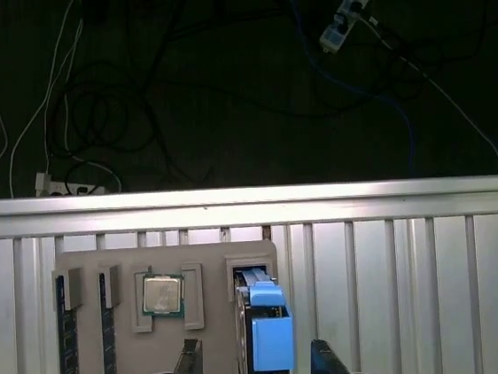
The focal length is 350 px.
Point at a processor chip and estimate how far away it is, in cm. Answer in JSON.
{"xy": [162, 297], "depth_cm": 31.4}
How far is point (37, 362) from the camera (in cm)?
33.0
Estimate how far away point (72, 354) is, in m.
0.31
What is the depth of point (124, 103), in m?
1.18
